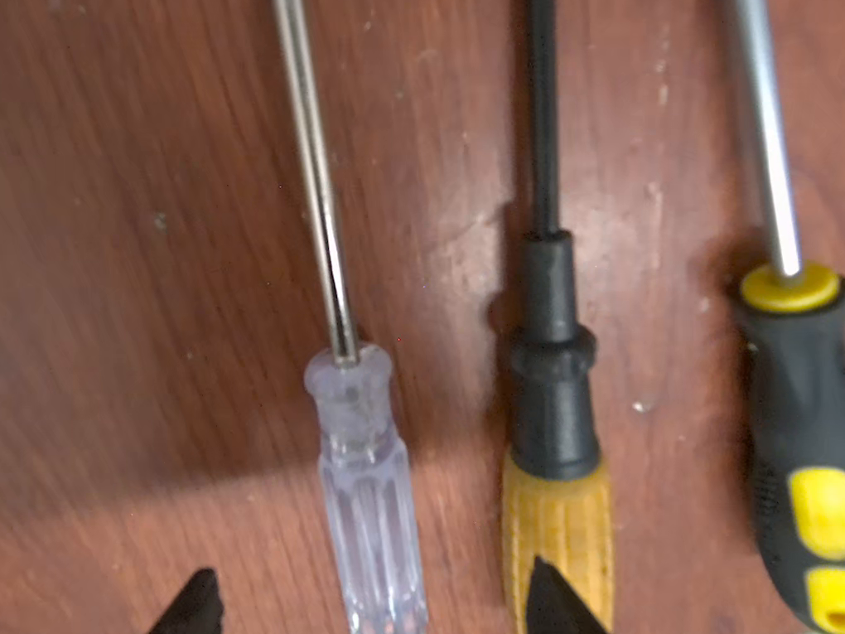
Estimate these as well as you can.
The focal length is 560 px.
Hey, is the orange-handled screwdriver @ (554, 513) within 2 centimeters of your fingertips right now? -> No
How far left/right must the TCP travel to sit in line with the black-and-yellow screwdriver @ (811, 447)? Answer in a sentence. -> The lateral move that lines the hand up with the black-and-yellow screwdriver @ (811, 447) is 3.2 inches to the right.
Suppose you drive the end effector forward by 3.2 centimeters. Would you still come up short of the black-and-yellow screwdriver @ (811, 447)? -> No
